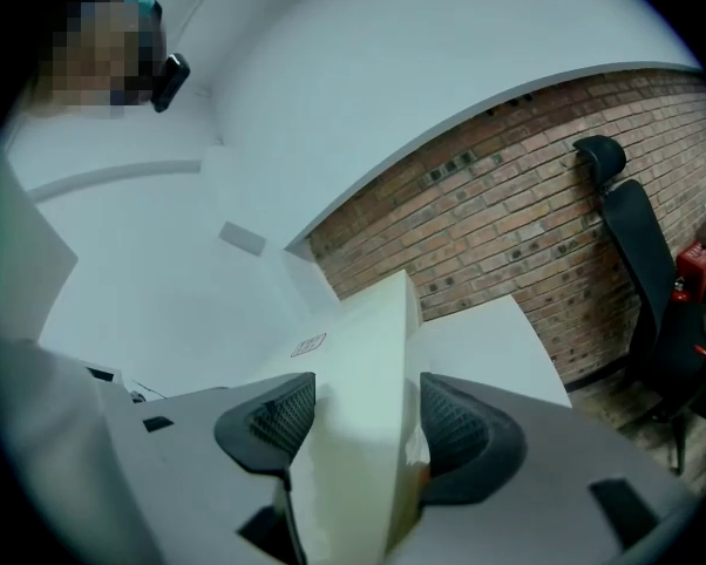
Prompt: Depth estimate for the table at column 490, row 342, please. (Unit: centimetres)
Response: Around 45.9 cm.

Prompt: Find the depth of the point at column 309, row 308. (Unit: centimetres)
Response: Around 91.3 cm.

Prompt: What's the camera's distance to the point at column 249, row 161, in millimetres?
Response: Around 841 mm.

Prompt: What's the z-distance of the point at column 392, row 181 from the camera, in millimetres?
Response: Around 702 mm.

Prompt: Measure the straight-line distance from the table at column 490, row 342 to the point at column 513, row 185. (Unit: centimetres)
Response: Around 58.9 cm.

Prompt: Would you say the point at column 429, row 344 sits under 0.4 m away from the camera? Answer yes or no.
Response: No.

